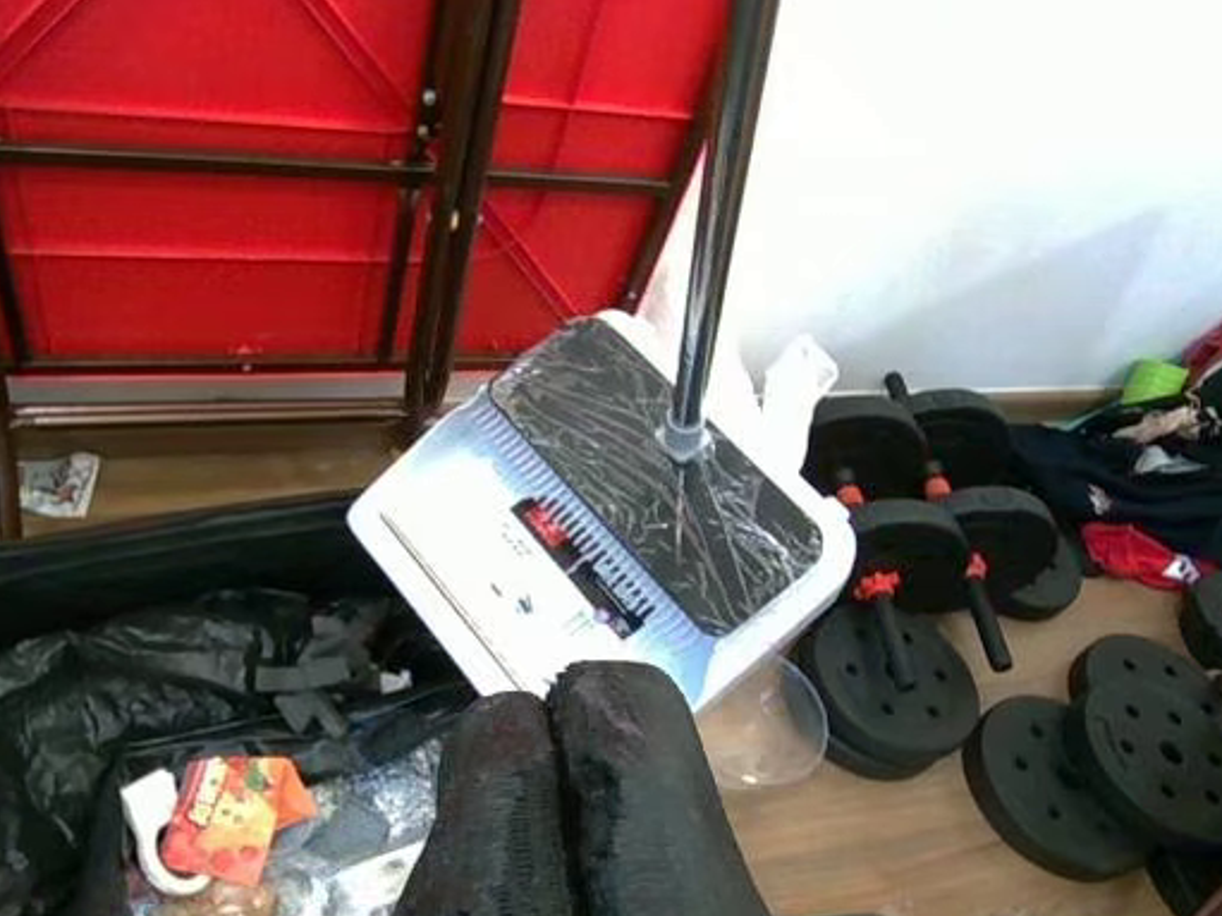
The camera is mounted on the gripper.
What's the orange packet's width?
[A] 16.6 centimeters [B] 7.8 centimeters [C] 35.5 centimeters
B
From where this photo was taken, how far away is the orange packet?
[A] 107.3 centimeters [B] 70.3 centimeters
B
